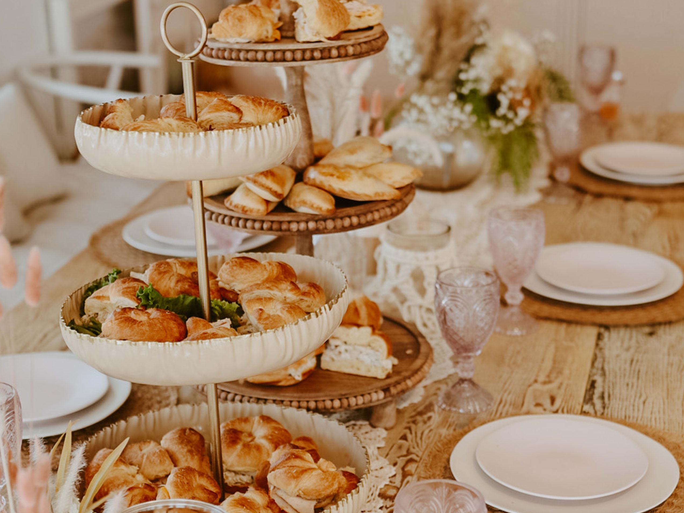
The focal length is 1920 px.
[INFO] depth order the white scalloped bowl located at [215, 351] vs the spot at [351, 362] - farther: spot at [351, 362]
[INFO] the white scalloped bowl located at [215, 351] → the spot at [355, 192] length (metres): 0.45
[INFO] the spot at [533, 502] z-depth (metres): 1.99
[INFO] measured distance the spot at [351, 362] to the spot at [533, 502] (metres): 0.30
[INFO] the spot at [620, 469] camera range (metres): 2.05
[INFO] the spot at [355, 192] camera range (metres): 2.10
